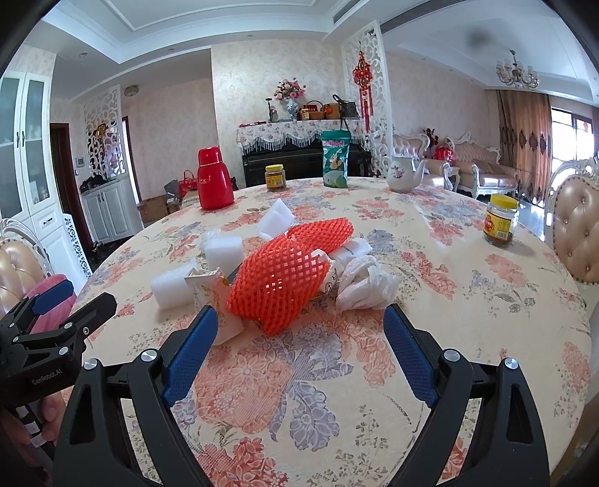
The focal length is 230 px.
[request] How far is the spot at (489, 301) from me, looking through this camera? (Unit: m) Tell me briefly.
[reply] Around 0.256 meters.
[request] How far is the spot at (196, 432) from me, looking through this camera? (Unit: m) Tell me briefly.
[reply] Around 0.146 meters.
[request] How far is the spot at (239, 165) from me, looking through this camera? (Unit: m) Tell me briefly.
[reply] Around 2.713 meters.
[request] How far is the spot at (349, 283) from me, looking through this camera? (Unit: m) Tell me briefly.
[reply] Around 0.291 meters.
[request] How far is the spot at (323, 403) from me, looking through this camera? (Unit: m) Tell me briefly.
[reply] Around 0.178 meters.
[request] How far is the spot at (247, 244) from me, looking through this camera? (Unit: m) Tell me briefly.
[reply] Around 0.516 meters.
